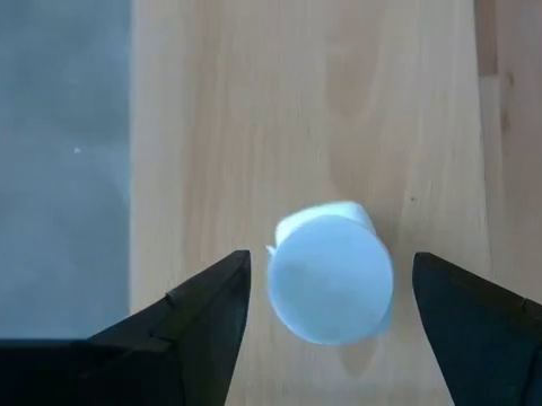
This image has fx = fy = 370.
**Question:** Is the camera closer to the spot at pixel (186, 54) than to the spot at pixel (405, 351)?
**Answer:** no

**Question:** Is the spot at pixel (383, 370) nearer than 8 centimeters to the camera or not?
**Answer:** no

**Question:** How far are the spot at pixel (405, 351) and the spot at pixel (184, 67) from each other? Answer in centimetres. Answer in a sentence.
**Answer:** The 3D distance between the spot at pixel (405, 351) and the spot at pixel (184, 67) comes to 19.8 centimeters.

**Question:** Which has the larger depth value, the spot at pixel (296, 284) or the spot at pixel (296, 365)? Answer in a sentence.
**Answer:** As for the spot at pixel (296, 284) and the spot at pixel (296, 365), the farther away is the spot at pixel (296, 365).

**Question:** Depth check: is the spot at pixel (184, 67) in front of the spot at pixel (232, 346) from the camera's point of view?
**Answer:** no

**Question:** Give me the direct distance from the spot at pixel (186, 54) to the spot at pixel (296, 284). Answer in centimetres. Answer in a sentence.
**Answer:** Measured in 3D, the distance from the spot at pixel (186, 54) to the spot at pixel (296, 284) is 16.4 centimeters.

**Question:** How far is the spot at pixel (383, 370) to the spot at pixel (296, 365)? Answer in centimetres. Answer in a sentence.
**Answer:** Measured in 3D, the distance from the spot at pixel (383, 370) to the spot at pixel (296, 365) is 4.5 centimeters.

